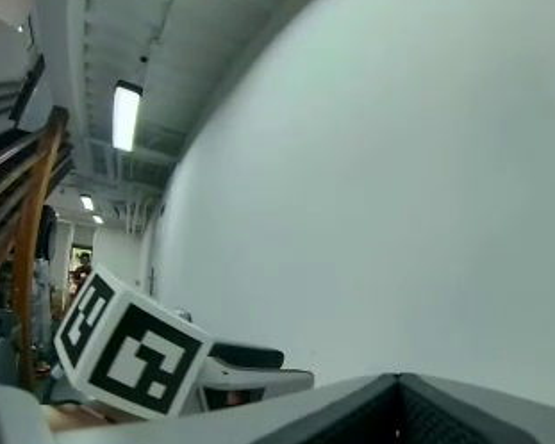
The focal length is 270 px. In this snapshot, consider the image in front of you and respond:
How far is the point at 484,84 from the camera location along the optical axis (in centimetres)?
26.1

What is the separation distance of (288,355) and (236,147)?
0.822 m

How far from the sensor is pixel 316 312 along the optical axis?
0.481 meters

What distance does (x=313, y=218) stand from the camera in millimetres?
543

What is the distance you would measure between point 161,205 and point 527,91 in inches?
134.17

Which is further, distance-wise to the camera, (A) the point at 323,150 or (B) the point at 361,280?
(A) the point at 323,150

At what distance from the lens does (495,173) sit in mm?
234

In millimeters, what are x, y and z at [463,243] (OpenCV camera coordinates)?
(209, 24, 257)

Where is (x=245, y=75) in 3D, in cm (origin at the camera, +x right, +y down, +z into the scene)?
(-19.6, -71.3, 133.5)

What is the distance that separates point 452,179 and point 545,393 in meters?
0.274

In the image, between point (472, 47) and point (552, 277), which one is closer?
point (552, 277)

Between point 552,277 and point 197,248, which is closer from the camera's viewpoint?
point 552,277

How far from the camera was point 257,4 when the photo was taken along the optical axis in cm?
130.8

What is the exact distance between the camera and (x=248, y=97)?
1155 millimetres

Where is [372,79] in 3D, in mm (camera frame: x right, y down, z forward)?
(161, -280, 470)

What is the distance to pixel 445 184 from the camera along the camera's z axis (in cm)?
29.4

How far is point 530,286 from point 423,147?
0.783 ft

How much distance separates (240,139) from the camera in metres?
1.098

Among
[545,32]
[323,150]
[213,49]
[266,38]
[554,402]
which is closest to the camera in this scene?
[554,402]

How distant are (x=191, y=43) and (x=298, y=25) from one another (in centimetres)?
105.5

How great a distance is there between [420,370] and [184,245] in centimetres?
151.7

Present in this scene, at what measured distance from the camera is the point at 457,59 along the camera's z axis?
1.002ft

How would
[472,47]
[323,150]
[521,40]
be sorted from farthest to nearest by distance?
[323,150]
[472,47]
[521,40]
